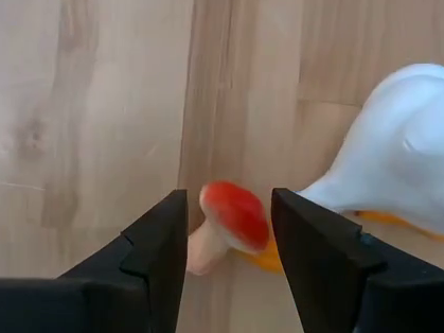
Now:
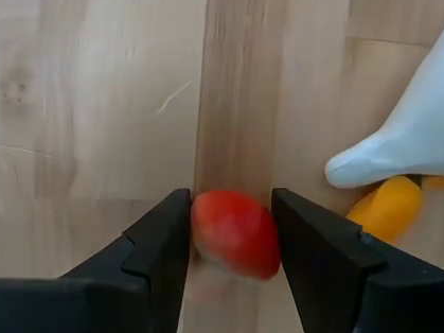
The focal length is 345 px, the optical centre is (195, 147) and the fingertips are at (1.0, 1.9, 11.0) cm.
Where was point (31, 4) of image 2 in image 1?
[46, 71]
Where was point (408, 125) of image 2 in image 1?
[342, 172]
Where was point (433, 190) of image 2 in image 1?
[371, 221]
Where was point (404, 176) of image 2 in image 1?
[345, 211]
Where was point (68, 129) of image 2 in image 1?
[73, 171]
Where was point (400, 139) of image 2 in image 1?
[337, 182]
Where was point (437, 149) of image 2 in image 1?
[365, 190]
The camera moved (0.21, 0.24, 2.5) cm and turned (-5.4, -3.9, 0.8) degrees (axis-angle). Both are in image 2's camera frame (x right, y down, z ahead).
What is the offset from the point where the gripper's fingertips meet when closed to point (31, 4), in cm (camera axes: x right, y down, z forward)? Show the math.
Same point in image 1: (46, 71)
Lens distortion: small
Without the rotation = (46, 71) rotated by (5.4, 3.9, -0.8) degrees = (69, 41)
Disparity in x = 69 − 31 = 38 px
Pixels from centre = 69 − 195 = -126 px
Depth = (focal length × move right − pixels from centre × move ahead) ÷ disparity = (345 × 0.21 − (-126) × 2.5) ÷ 38 = (72.45 − (-315)) ÷ 38 = 387.45 ÷ 38 = 10.2 cm
Right of the camera = (x − centre x) × depth ÷ focal length = (31 − 195) × 10.2 ÷ 345 = -4.8 cm
Down from the camera = (y − centre y) × depth ÷ focal length = (4 − 147) × 10.2 ÷ 345 = -4.2 cm
From the fingertips = (right, down, depth) − fingertips = (-4.8, -4.2, 10.2) − (1.0, 1.9, 11.0) = (-5.8, -6.1, -0.8) cm
If I closed now, would that point be between the fingertips? no
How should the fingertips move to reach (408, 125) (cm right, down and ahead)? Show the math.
Same point in image 1: (342, 172)
Lens distortion: small
Without the rotation = (342, 172) rotated by (5.4, 3.9, -0.8) degrees = (370, 137)
Disparity in x = 370 − 408 = -38 px
Pixels from centre = 370 − 195 = 175 px
Depth = (focal length × move right − pixels from centre × move ahead) ÷ disparity = (345 × 0.21 − 175 × 2.5) ÷ (-38) = (72.45 − 437.5) ÷ (-38) = -365.05 ÷ (-38) = 9.6 cm
Right of the camera = (x − centre x) × depth ÷ focal length = (408 − 195) × 9.6 ÷ 345 = 5.9 cm
Down from the camera = (y − centre y) × depth ÷ focal length = (125 − 147) × 9.6 ÷ 345 = -0.6 cm
From the fingertips = (right, down, depth) − fingertips = (5.9, -0.6, 9.6) − (1.0, 1.9, 11.0) = (4.9, -2.5, -1.4) cm
If I closed now, would that point be between the fingertips? no
